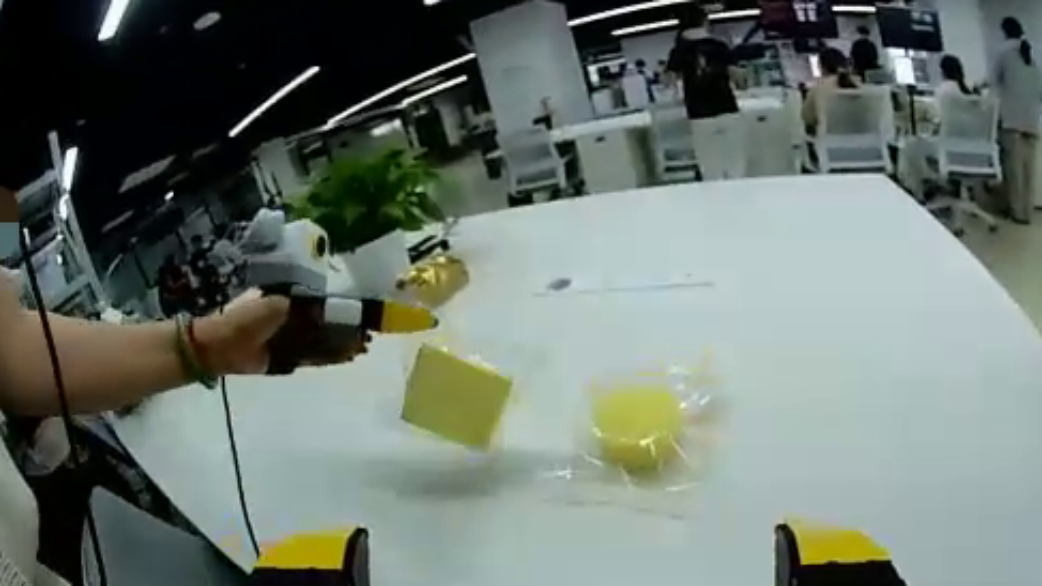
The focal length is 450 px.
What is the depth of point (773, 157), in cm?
280.8
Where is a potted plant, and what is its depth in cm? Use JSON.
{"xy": [369, 202], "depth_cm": 83.6}
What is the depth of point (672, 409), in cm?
37.0
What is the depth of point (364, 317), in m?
0.357
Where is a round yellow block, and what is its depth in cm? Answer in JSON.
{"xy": [636, 418], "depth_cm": 37.3}
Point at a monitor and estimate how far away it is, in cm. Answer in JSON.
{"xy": [901, 37], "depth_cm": 212.6}
